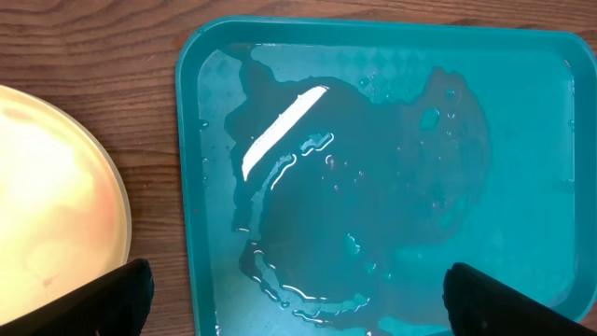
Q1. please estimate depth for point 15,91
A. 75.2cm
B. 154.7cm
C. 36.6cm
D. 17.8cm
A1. D.

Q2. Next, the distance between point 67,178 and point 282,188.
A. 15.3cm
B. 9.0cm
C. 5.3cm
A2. A.

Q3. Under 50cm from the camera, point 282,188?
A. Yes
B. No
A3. A.

